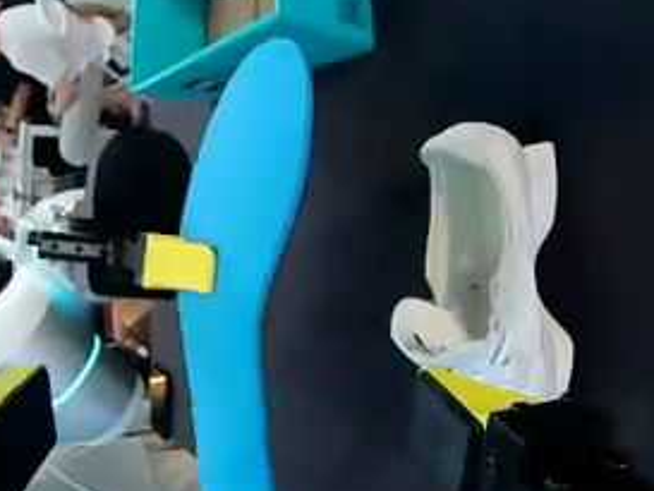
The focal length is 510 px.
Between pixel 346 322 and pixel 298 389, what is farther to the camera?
pixel 298 389

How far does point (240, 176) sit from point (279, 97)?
4.0cm

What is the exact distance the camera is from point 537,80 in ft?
1.337

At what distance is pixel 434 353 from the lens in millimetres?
338

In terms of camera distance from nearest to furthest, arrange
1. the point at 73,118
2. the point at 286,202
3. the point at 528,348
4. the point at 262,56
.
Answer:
the point at 286,202 < the point at 262,56 < the point at 528,348 < the point at 73,118

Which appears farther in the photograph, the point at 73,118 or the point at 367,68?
the point at 73,118

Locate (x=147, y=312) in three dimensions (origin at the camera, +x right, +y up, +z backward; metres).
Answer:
(-0.716, -0.282, -1.941)

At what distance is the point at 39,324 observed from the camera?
403 millimetres

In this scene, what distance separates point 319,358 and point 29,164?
7.690 feet

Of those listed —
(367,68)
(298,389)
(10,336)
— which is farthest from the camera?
(298,389)

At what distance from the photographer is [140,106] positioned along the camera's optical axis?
268.6 centimetres

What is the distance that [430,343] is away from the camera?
0.350 metres

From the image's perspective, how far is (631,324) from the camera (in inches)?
14.21

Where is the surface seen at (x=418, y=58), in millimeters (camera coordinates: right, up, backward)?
(101, 192, -500)

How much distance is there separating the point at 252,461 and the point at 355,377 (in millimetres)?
381

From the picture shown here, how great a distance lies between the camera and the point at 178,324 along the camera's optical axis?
2.938 feet

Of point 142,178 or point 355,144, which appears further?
point 355,144

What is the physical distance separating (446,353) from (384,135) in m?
0.290

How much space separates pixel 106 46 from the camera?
7.020ft

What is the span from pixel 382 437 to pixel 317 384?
11.8 cm

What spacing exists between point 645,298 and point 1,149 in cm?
310.1

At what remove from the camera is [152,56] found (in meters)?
0.716

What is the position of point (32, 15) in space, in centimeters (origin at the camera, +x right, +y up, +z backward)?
(-130.4, 103.3, -181.7)
